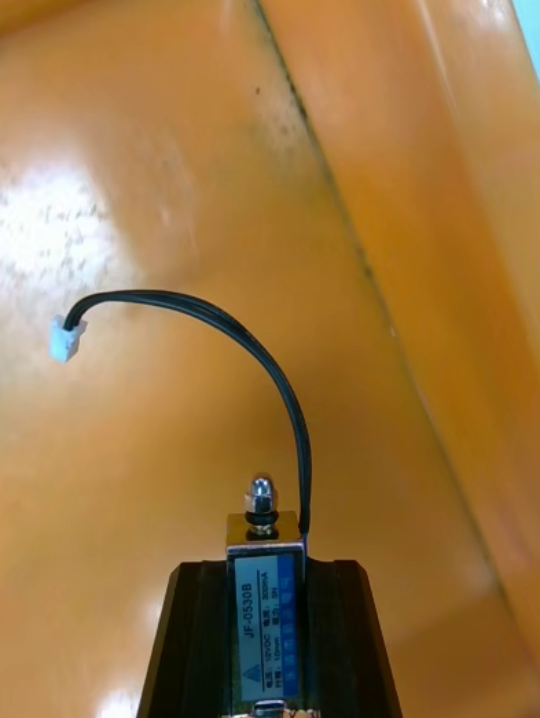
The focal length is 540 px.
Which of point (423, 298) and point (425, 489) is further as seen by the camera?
point (425, 489)

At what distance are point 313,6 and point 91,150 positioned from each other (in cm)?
6.7

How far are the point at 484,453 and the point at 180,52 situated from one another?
13.9cm

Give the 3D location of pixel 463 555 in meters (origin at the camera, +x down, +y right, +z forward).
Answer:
(0.065, 0.065, 0.184)

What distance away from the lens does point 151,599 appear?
171 mm

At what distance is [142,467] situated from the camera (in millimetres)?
161

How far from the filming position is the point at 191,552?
169 mm

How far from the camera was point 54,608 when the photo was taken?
167mm

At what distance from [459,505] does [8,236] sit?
6.26 inches

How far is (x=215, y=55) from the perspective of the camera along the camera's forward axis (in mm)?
138

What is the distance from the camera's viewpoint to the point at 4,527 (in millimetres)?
159

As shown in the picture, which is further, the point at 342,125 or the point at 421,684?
the point at 421,684

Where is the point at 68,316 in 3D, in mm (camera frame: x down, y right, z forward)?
(-12, -54, 145)

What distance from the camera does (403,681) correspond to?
191 millimetres

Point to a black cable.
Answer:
(249,337)

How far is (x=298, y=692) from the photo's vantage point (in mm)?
96

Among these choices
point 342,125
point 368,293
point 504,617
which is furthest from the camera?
point 504,617

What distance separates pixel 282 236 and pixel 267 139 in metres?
0.027
